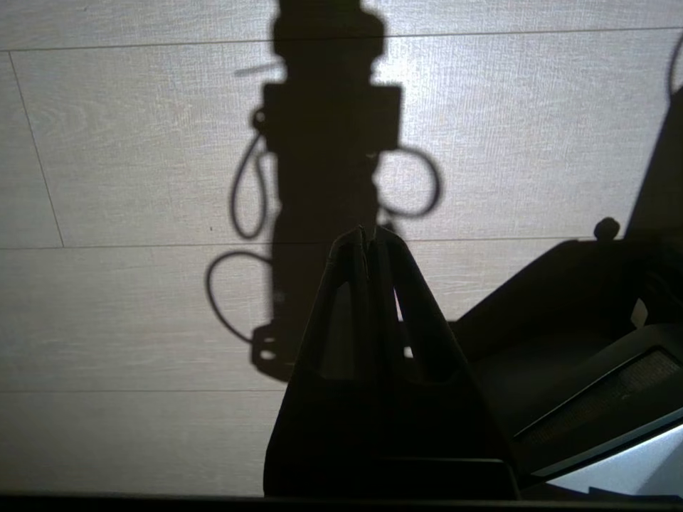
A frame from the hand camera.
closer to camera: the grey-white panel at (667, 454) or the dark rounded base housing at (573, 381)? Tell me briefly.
The grey-white panel is in front.
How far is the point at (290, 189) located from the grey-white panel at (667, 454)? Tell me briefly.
Just about 36.5 cm.
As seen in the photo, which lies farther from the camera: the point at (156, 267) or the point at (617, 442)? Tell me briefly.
The point at (156, 267) sits farther back.
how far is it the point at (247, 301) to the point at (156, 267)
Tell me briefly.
Roughly 10.5 cm in a straight line.
